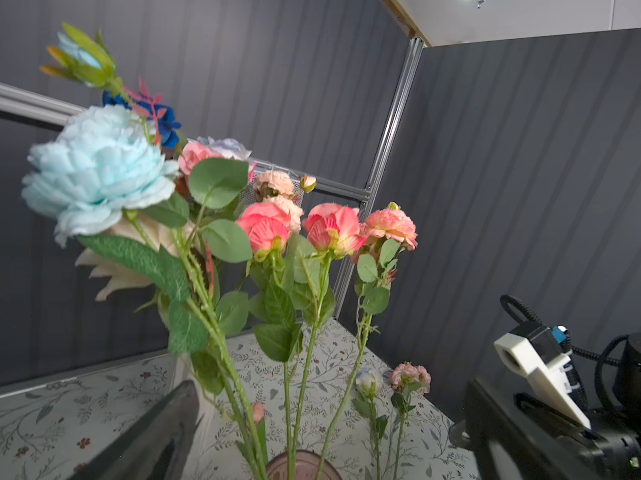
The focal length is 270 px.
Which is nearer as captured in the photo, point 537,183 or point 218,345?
point 218,345

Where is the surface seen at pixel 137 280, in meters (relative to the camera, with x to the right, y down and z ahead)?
(-0.133, 0.028, 0.202)

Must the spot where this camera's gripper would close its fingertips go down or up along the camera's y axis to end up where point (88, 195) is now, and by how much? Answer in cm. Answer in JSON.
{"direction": "up", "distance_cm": 7.3}

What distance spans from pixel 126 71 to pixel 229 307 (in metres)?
0.472

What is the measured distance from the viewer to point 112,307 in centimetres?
58.7

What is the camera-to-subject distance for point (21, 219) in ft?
1.490

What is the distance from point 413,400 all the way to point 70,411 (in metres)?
0.756

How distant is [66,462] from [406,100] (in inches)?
43.91

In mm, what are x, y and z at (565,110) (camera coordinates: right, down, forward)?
(568, -280, 596)

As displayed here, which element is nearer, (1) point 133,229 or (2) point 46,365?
(1) point 133,229

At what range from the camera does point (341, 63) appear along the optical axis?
28.47 inches

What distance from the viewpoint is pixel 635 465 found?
23.4 centimetres

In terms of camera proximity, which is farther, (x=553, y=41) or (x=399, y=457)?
(x=553, y=41)

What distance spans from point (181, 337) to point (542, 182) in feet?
2.609

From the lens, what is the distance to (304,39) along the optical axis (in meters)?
0.636

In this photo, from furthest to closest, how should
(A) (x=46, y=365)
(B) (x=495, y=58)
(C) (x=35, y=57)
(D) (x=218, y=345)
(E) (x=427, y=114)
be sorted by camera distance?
(E) (x=427, y=114) > (B) (x=495, y=58) > (A) (x=46, y=365) > (C) (x=35, y=57) > (D) (x=218, y=345)

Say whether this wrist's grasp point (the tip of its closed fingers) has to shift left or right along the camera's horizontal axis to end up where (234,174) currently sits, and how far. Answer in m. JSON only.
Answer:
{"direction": "left", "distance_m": 0.063}

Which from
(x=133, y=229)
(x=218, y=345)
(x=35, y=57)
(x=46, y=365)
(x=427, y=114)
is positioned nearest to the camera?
(x=133, y=229)

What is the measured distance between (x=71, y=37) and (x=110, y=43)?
1.218 ft

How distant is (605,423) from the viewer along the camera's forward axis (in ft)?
0.829

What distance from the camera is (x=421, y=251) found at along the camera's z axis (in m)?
0.847

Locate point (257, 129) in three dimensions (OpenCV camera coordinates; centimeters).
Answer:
(-14.7, -24.5, 64.2)

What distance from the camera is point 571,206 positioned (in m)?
0.588

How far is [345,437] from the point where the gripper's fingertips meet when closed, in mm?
601

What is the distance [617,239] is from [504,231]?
205 mm

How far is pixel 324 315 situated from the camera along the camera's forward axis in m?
0.320

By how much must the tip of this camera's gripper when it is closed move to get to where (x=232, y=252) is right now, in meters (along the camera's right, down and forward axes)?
(-0.074, -0.041, 0.129)
